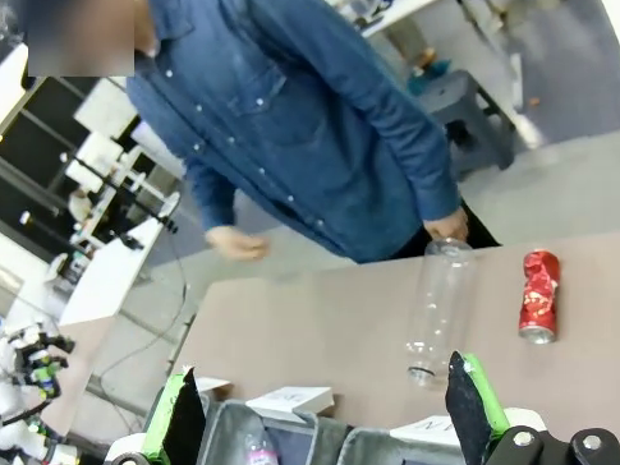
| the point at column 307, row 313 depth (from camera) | 989 millimeters |
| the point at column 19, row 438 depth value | 1501 millimeters |
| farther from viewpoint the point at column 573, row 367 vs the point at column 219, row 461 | the point at column 219, row 461 |
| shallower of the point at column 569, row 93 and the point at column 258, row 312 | the point at column 258, row 312 |
